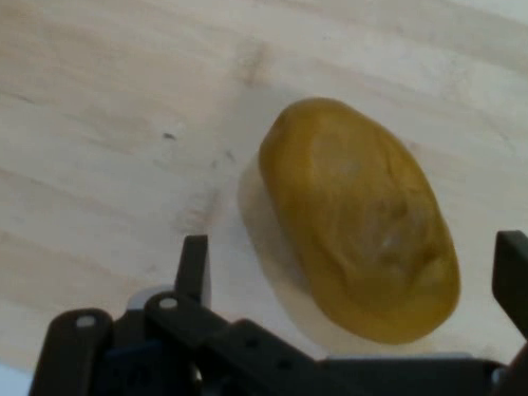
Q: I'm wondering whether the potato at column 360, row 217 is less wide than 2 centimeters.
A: No.
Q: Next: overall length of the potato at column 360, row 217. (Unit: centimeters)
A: 9.3 centimeters or so.
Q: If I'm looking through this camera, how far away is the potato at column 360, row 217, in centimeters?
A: Depth: 21.3 centimeters.
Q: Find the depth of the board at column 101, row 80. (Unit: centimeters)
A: The camera is 28.8 centimeters from the board at column 101, row 80.
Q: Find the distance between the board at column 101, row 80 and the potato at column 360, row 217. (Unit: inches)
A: Roughly 5.4 inches in a straight line.
